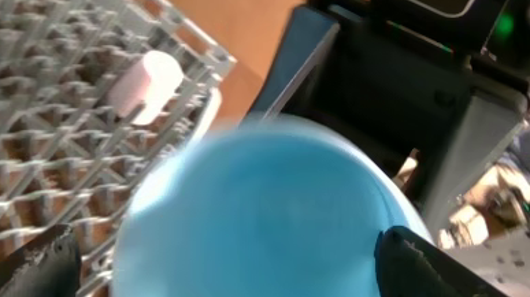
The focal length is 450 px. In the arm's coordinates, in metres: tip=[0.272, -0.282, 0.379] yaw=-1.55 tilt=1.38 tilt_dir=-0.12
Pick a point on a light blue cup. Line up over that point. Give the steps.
Light blue cup: at (263, 210)
Going straight down, the gripper lands at: (175, 284)
Error right in the image ≈ 0.011 m
Error up in the image ≈ 0.015 m
Image right, in the arm's axes = (cos(yaw), sin(yaw)) = (cos(-1.55), sin(-1.55)) = (0.021, -1.000)
Image up, in the arm's axes = (-sin(yaw), cos(yaw)) = (1.000, 0.021)
Move = error right × image right + error up × image up = 0.011 × (0.021, -1.000) + 0.015 × (1.000, 0.021) = (0.015, -0.011) m
New position = tip + move = (0.272, -0.282) + (0.015, -0.011) = (0.287, -0.293) m
Length of the move = √(0.015² + (-0.011)²) = 0.019 m
Lined up before the move (within 0.02 m)? 0.019 < 0.02, so yes
